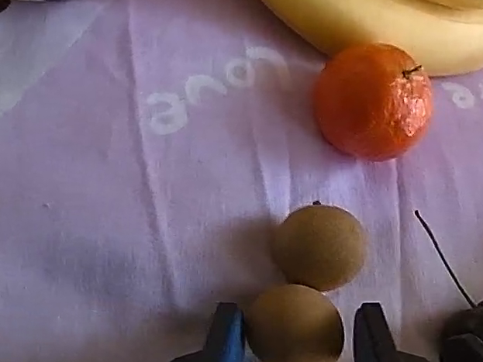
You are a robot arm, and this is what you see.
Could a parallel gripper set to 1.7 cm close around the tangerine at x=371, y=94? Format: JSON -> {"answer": false}
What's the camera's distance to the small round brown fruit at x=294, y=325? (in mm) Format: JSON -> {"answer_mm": 117}
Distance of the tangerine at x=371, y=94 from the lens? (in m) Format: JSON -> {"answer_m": 0.143}
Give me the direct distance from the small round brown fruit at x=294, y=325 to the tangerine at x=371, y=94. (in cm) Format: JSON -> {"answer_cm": 7.3}
